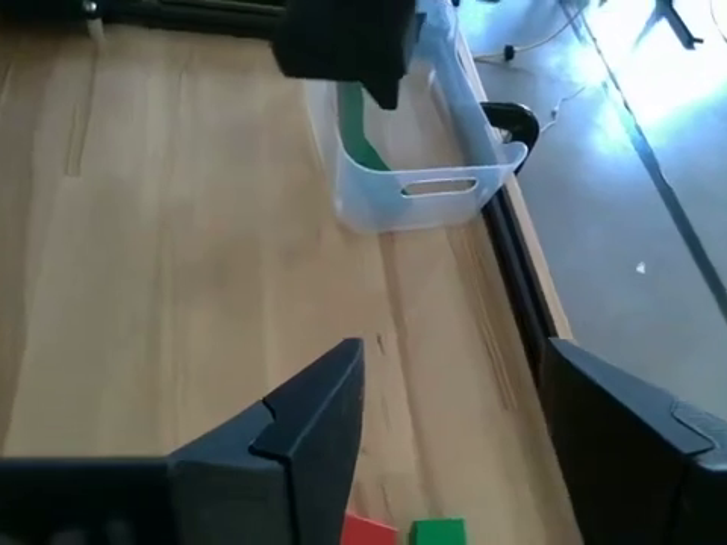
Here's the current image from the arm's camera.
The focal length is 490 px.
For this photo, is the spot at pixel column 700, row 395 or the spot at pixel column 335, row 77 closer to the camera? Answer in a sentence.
The closer one is the spot at pixel column 335, row 77.
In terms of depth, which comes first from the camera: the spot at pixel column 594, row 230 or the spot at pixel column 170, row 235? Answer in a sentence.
The nearer one is the spot at pixel column 170, row 235.
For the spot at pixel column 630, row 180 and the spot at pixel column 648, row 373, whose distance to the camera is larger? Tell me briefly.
the spot at pixel column 630, row 180
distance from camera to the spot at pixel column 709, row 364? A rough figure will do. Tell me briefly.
146 cm, roughly.
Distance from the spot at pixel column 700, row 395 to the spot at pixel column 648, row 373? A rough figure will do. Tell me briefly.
approx 18 cm
